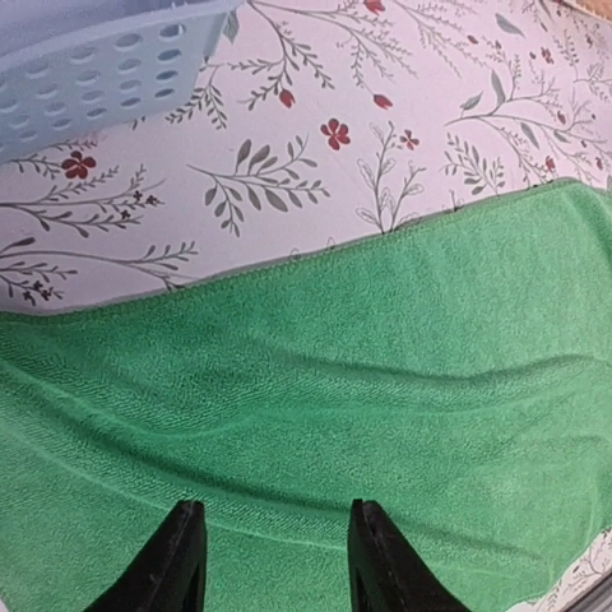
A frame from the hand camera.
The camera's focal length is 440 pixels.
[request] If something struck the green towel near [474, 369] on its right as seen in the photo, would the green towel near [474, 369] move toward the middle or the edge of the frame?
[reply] the middle
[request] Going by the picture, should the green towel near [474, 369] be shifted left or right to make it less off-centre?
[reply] left
